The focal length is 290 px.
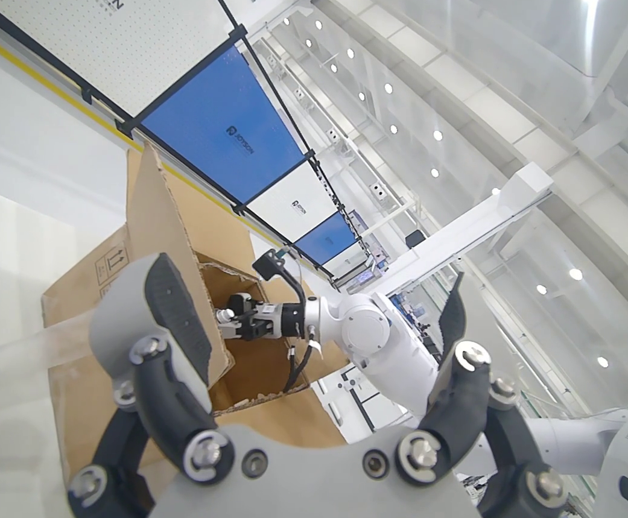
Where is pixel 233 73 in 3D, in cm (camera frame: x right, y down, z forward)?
(-60.1, -137.9, 210.0)

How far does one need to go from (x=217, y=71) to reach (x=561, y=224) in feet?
18.638

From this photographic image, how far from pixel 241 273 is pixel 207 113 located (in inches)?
86.78

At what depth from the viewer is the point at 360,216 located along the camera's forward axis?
23.017 ft

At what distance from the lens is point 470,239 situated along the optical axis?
16.332ft

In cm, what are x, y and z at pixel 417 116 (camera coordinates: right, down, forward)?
(216.7, -300.0, 600.4)

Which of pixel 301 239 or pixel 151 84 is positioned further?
pixel 301 239

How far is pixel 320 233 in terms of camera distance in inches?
172.63

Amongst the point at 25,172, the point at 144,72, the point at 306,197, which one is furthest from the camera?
the point at 306,197

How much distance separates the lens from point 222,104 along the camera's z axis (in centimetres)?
226.0

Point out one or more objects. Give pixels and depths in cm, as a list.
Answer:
- box [87, 377]: 29.2 cm

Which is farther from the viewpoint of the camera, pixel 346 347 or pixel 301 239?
pixel 301 239

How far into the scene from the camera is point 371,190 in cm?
706.3

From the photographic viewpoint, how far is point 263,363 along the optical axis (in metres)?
0.562

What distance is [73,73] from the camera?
1680mm

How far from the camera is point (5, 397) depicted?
265mm

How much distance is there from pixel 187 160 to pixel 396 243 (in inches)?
210.99

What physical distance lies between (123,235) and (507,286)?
742.6cm
